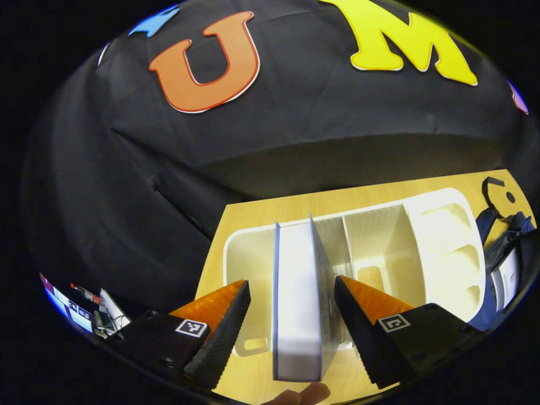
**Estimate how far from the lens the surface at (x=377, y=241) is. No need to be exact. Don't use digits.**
Twenty-five centimetres.

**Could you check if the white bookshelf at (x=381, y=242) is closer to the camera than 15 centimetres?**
No.

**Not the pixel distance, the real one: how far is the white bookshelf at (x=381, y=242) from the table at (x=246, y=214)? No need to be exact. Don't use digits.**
Forty centimetres.

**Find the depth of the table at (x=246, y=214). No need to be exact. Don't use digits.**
Fifty-five centimetres.

